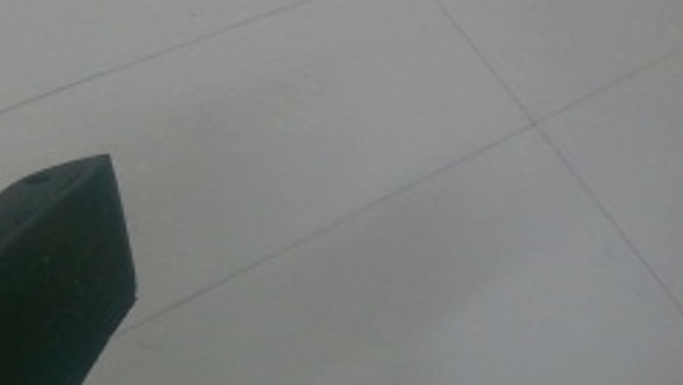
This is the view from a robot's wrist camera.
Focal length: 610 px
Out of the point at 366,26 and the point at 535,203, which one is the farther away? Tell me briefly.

That would be the point at 366,26.

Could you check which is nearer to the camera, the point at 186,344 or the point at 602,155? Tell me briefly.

It's the point at 186,344.

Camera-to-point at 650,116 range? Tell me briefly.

9.5 inches.

